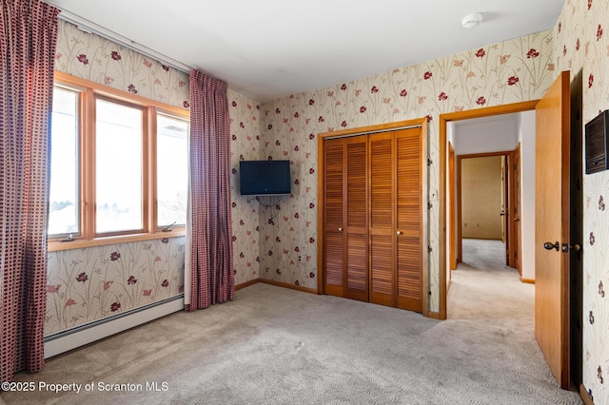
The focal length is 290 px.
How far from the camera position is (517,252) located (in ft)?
16.5

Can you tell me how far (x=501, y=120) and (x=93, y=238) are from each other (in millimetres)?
6412

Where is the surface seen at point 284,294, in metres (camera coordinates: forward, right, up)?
(3.75, -0.25, -1.17)

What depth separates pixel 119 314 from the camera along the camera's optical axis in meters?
2.64

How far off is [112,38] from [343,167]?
259 centimetres

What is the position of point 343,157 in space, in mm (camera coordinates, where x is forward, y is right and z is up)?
(3627, 487, 557)

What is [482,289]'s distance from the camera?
3898 millimetres

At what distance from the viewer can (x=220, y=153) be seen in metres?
3.46

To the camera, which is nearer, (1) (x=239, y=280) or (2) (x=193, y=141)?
(2) (x=193, y=141)

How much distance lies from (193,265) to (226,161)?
127cm

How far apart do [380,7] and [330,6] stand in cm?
37

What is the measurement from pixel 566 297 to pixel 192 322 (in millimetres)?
2950

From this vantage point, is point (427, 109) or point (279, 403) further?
point (427, 109)

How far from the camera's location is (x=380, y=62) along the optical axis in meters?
3.07

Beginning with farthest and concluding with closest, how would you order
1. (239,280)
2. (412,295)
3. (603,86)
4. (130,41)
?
(239,280) > (412,295) > (130,41) > (603,86)

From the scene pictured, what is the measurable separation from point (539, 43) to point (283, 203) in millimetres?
3123

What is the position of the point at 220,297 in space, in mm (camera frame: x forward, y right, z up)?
(3393, -971, -1092)

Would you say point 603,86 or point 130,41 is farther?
point 130,41

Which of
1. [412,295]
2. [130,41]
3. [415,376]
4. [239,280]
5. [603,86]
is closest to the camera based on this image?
[603,86]

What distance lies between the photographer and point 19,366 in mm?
2008

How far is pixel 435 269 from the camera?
3.02 metres

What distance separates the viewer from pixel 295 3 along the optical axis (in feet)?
7.02

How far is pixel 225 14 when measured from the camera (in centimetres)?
227
